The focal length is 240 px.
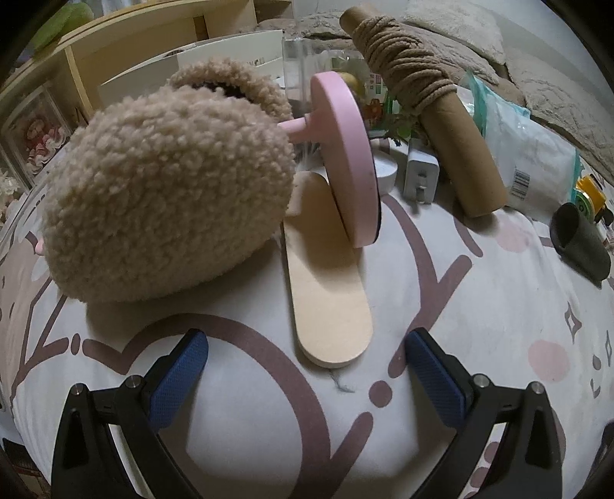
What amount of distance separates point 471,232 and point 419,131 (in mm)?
100

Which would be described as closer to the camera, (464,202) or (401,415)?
(401,415)

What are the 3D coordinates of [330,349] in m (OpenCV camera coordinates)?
(0.011, 0.036, 0.093)

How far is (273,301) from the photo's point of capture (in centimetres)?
11.5

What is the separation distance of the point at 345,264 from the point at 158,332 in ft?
0.352

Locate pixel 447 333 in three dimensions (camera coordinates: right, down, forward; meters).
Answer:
(0.069, 0.034, 0.096)

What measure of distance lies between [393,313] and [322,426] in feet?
0.201

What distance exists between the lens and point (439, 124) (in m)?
0.138

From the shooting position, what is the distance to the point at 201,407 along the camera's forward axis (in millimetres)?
84

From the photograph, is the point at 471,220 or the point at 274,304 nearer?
the point at 274,304

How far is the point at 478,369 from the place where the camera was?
3.25 inches

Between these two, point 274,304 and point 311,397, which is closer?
point 311,397

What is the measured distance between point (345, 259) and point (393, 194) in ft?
0.251

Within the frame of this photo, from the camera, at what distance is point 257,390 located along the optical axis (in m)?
0.088

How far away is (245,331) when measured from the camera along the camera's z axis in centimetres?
10.6

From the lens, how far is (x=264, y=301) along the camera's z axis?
11.5 centimetres

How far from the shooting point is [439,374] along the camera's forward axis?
0.069 metres

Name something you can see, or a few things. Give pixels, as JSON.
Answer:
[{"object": "white charger", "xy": [421, 173]}, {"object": "flat beige wooden paddle", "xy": [326, 276]}, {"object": "fluffy tan pouch", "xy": [165, 195]}, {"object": "plastic bag", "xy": [530, 150]}, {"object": "black case", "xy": [579, 238]}, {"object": "pink round mirror", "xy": [345, 156]}]
